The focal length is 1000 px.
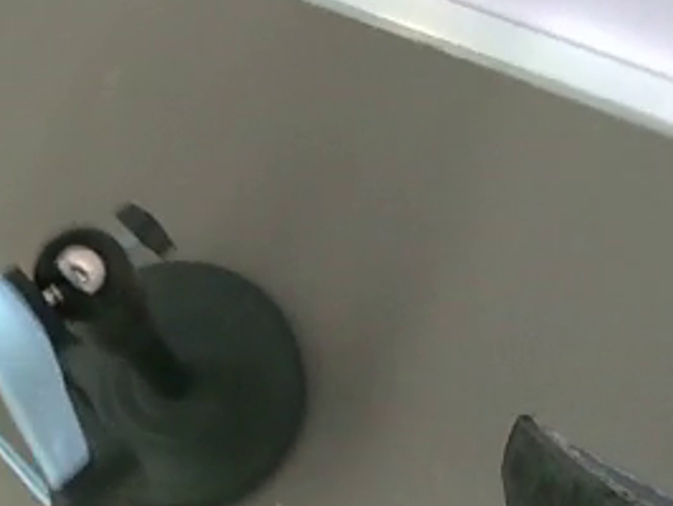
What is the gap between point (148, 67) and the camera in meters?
0.49

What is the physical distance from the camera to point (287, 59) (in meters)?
0.49

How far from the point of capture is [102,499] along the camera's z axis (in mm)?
244

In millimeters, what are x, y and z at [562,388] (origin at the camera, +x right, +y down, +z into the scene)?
(96, 59, 436)

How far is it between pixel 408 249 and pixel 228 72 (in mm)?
124

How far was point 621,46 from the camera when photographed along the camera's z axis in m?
0.48

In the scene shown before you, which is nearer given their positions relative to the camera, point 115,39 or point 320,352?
point 320,352

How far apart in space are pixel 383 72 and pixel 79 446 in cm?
30.4

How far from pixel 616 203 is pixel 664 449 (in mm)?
111

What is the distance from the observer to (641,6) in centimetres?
45.0

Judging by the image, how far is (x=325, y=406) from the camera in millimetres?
434

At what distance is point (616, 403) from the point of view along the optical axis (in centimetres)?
43.4

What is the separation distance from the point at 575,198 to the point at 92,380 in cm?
23.1

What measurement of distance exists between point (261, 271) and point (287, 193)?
4.0 cm

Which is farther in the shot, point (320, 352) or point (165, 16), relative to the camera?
point (165, 16)

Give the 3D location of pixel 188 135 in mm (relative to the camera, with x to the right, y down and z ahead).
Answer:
(-71, -56, 475)

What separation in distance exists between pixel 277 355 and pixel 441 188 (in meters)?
0.11

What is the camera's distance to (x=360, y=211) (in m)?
0.46

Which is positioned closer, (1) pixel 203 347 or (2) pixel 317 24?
(1) pixel 203 347

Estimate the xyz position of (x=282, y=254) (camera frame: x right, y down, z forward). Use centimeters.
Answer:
(-2.6, 0.1, 45.5)

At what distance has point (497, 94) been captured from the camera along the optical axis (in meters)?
0.48
